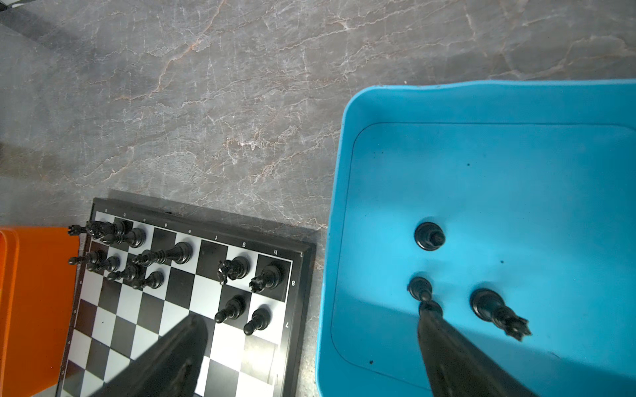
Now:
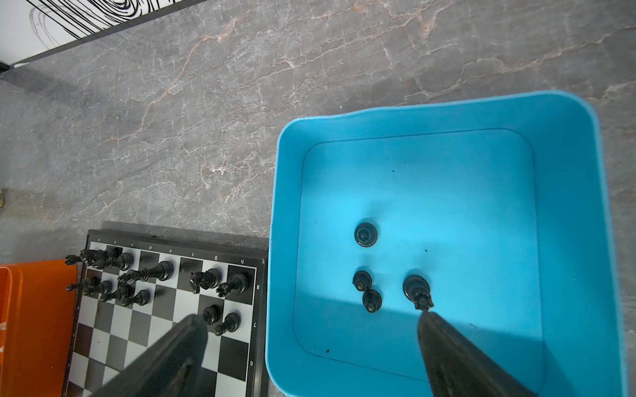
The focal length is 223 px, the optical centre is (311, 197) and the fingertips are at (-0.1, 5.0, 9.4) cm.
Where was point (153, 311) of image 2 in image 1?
[167, 296]
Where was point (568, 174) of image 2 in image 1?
out of view
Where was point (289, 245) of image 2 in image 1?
[336, 239]
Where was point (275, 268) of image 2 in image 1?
[329, 268]
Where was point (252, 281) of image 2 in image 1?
[287, 275]
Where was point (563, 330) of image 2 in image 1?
out of view
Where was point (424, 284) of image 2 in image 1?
[500, 302]
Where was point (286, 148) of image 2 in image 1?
[349, 123]
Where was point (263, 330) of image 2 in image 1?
[297, 331]
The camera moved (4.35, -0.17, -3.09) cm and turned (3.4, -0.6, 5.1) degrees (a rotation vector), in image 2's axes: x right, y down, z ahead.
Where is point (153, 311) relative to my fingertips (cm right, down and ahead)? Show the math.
Same point in image 1: (167, 296)
Lens distortion: small
Corrected for the turn = (167, 296) rotated by (-3.4, 0.6, -5.1) degrees = (176, 324)
Parallax in x = 176 - 153 = 23 px
Pixels from centre = 176 - 311 = -135 px
Depth = (focal length * move right - pixels from centre * move ahead) / parallax = (223 * 4.35 - (-135) * (-3.09)) / 23 = (970.05 - 417.15) / 23 = 552.9 / 23 = 24.0 cm
Right of the camera: about -17.0 cm
Down from the camera: about 11.5 cm
From the fingertips = (right, down, depth) - fingertips = (-17.0, 11.5, 24.0) - (-0.1, 5.0, 9.4) = (-16.9, 6.5, 14.6) cm
Would closing now pinch that exact spot? no
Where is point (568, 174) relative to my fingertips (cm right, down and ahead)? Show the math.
Same point in image 1: out of view, so can't triangulate
Depth by eye: about 13.0 cm
Right of the camera = (x - centre x) * depth / focal length = (568 - 311) * 13.0 / 223 = 15.0 cm
Down from the camera = (y - centre y) * depth / focal length = (174 - 197) * 13.0 / 223 = -1.3 cm
From the fingertips = (right, down, depth) - fingertips = (15.0, -1.3, 13.0) - (-0.1, 5.0, 9.4) = (15.1, -6.3, 3.6) cm
Would closing now pinch that exact spot? no
